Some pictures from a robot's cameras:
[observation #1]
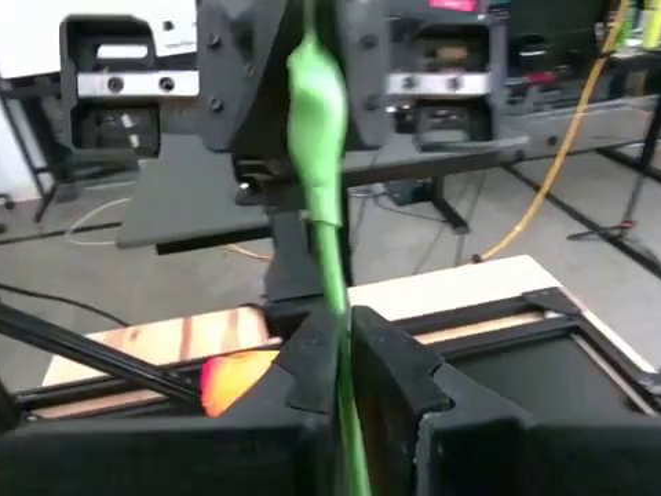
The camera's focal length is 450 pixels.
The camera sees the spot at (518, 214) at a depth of 251.8 centimeters.
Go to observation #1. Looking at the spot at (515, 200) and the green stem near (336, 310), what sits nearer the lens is the green stem near (336, 310).
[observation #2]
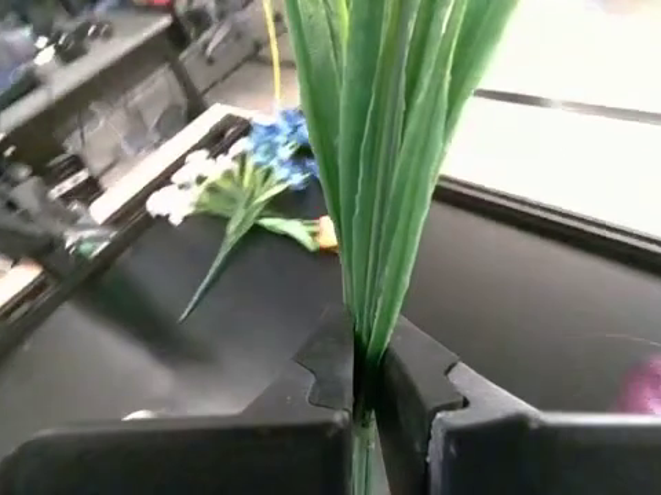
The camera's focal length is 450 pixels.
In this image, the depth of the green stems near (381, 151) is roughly 8.1 centimeters.
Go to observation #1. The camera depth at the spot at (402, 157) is 81.6 centimeters.
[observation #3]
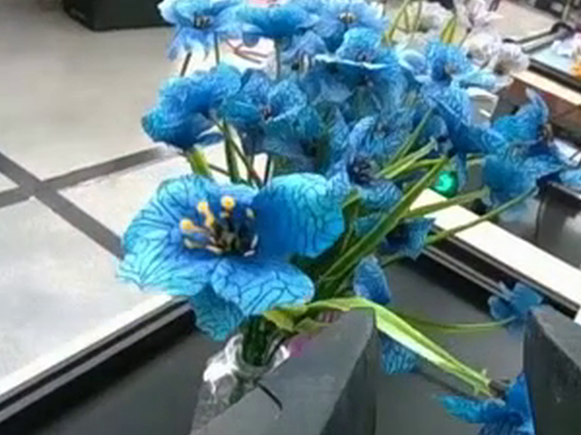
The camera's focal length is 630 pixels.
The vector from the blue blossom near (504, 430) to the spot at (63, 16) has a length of 386.7 centimeters.
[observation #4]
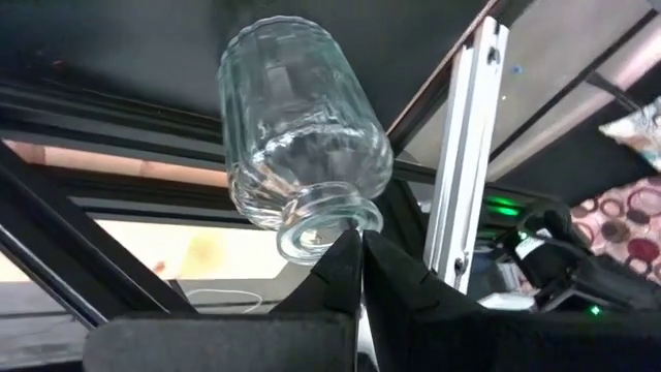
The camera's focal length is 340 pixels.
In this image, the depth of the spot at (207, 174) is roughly 18.5 centimeters.
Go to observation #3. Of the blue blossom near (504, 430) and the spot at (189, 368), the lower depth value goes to the blue blossom near (504, 430).
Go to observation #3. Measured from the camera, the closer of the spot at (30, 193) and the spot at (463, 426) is the spot at (463, 426).
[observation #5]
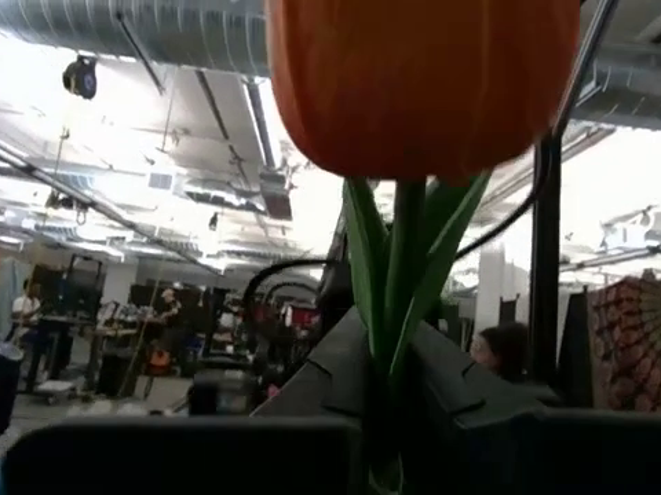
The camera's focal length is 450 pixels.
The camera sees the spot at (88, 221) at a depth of 544.1 centimeters.
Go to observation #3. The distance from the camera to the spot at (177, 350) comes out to 54.1 centimeters.
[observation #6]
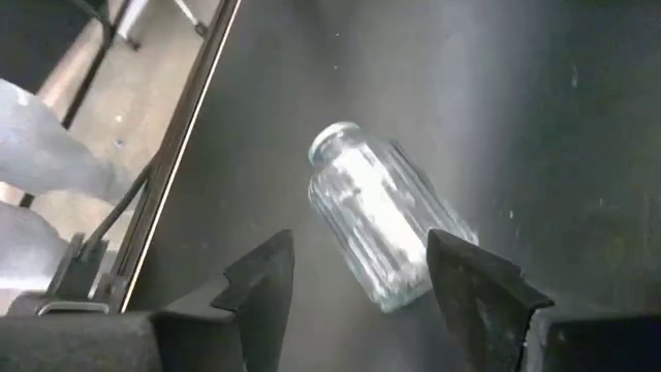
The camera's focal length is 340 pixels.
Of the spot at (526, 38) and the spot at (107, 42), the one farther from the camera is the spot at (107, 42).
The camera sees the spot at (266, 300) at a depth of 7.3 centimeters.
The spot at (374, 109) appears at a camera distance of 23.7 centimeters.
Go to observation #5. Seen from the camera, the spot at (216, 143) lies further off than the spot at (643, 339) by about 235.1 centimeters.
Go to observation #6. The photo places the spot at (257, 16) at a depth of 29.9 centimeters.
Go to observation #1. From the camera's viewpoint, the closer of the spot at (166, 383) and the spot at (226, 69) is the spot at (226, 69).
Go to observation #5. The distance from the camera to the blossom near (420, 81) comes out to 6.7 centimeters.
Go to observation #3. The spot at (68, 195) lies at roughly 224.0 centimeters from the camera.
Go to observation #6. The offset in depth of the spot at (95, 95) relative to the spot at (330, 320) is 140.9 centimeters.
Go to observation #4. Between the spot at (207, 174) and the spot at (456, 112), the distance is 13.6 centimeters.
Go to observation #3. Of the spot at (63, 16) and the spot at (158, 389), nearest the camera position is the spot at (158, 389).
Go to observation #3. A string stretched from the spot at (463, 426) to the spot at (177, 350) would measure 25.0 centimeters.
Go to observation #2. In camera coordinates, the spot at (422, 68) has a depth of 7.7 centimeters.
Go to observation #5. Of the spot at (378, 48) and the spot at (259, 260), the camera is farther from the spot at (259, 260).
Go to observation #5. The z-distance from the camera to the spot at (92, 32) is 247.5 centimeters.
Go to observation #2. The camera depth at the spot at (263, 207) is 60.3 centimeters.
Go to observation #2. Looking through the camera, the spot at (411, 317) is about 44.8 centimeters away.
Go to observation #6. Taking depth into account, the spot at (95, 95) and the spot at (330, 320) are 190.1 centimeters apart.
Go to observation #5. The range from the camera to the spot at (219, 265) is 560.2 centimeters.
